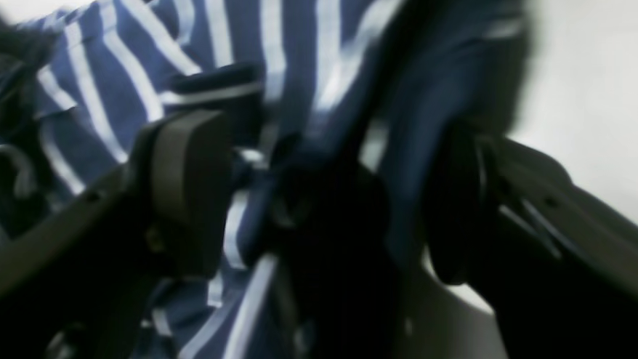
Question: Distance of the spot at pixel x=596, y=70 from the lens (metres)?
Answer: 0.089 metres

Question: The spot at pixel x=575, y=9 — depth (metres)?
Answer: 0.091 metres

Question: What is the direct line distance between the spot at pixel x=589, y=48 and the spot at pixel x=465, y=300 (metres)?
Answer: 0.070 metres

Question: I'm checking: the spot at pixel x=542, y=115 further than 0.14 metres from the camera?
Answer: no

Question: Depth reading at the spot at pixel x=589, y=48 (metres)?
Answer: 0.090 metres

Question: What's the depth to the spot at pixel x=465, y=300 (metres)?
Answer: 0.110 metres

